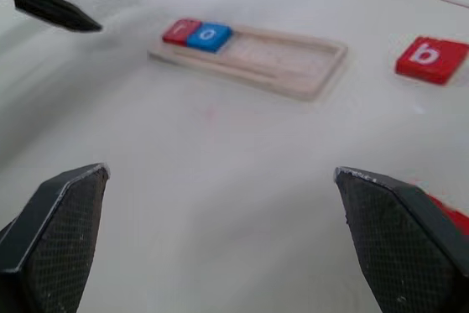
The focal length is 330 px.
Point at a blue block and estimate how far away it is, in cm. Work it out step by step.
Pixel: (211, 36)
Endpoints: (193, 33), (226, 40)
Size in pixels = √((226 − 193)² + (40 − 33)²) = 34 px
Physical size ≈ 3.1 cm
Distance = focal length × physical size ÷ size in pixels = 330 × 3.1 ÷ 34 = 30.1 cm
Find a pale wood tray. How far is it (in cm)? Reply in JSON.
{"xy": [290, 65], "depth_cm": 24.6}
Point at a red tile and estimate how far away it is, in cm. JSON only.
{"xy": [432, 59], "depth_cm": 19.9}
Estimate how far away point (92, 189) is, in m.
0.087
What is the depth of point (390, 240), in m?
0.073
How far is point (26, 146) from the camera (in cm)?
28.8
